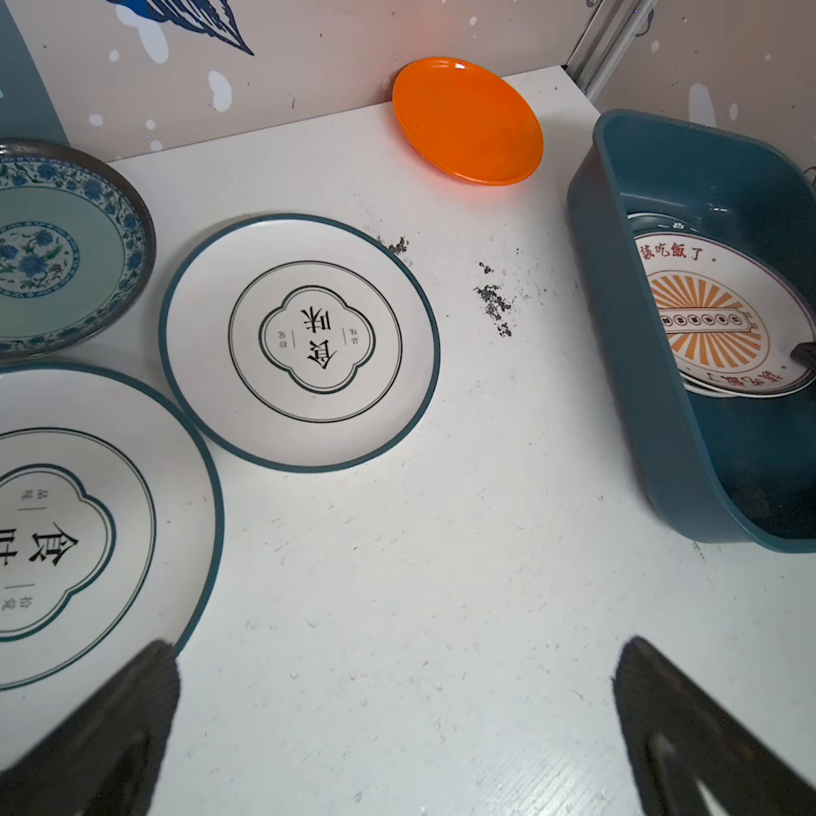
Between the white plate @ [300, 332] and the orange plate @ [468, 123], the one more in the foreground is the white plate.
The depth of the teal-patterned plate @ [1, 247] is 11.2 in.
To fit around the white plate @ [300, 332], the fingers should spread 7.1 in.
